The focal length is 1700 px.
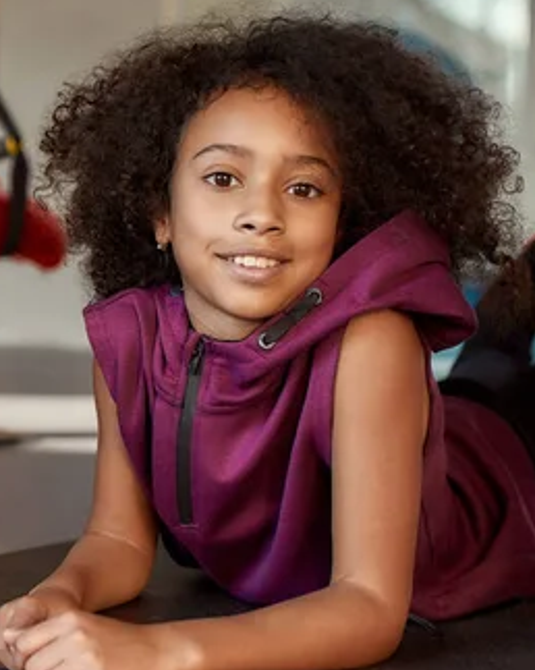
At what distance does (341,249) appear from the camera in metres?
1.56

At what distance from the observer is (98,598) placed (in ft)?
5.18

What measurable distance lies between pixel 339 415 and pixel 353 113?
0.90 feet

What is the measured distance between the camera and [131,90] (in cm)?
160

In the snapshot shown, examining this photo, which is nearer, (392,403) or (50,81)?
(392,403)

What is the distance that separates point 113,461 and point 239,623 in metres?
0.31

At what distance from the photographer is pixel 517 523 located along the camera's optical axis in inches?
68.5

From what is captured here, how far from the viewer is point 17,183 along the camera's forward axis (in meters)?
2.89

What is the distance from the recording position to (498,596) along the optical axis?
1693 mm

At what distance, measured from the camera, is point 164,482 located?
156cm

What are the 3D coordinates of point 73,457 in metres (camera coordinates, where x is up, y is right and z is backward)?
(-0.21, -0.34, -2.97)

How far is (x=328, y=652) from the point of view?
4.54 ft

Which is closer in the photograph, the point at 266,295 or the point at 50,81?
the point at 266,295

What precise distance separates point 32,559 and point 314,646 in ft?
2.19

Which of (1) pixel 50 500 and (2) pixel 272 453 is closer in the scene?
(2) pixel 272 453

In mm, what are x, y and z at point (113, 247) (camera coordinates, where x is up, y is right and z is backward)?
(86, -153, -1694)

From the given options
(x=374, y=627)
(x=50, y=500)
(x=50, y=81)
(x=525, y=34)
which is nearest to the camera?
(x=374, y=627)

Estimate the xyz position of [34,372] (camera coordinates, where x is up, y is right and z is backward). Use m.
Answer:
(-0.10, -0.62, -4.57)

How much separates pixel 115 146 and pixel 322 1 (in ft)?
10.9

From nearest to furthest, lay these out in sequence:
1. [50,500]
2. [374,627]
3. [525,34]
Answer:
1. [374,627]
2. [50,500]
3. [525,34]

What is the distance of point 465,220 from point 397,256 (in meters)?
0.14

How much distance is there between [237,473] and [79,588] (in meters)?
0.18

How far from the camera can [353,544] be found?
139cm
